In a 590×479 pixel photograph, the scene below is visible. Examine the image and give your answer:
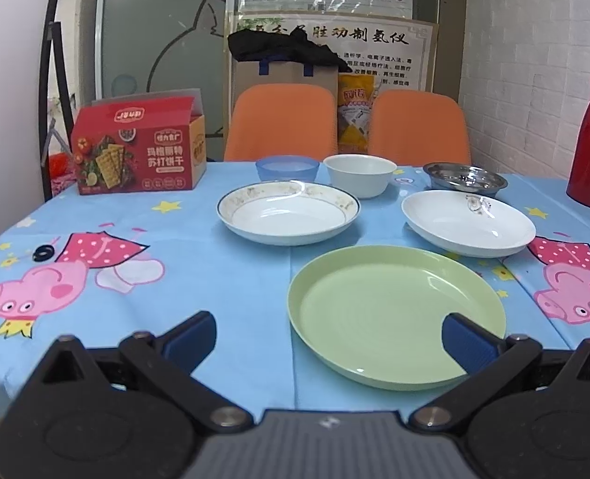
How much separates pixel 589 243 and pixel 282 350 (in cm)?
46.5

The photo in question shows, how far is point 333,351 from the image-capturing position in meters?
0.239

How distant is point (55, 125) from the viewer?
0.632 m

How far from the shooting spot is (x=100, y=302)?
276 mm

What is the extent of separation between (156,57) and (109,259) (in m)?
1.467

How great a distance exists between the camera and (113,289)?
0.293m

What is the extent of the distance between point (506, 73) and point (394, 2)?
2.012ft

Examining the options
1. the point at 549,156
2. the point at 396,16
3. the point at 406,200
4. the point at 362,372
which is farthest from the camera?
the point at 396,16

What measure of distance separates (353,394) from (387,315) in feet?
0.289

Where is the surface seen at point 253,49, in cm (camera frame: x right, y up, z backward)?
(-18.0, 73.6, -120.9)

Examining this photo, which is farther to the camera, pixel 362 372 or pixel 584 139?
pixel 584 139

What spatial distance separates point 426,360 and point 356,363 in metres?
0.051

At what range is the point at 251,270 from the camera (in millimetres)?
336

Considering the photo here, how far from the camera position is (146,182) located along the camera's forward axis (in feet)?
1.751

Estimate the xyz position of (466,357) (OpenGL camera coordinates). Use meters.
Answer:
(0.061, -0.044, -0.110)

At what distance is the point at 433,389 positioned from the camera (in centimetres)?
20.2

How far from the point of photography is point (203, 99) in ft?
4.925

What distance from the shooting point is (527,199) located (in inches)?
20.86

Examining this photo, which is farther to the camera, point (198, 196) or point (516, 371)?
point (198, 196)

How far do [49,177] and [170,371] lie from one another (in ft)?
2.918

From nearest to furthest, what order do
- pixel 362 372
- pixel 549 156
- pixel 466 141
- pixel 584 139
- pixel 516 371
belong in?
1. pixel 516 371
2. pixel 362 372
3. pixel 584 139
4. pixel 549 156
5. pixel 466 141

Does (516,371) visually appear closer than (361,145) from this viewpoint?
Yes

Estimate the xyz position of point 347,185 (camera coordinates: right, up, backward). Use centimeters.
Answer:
(7.5, 7.9, -49.8)
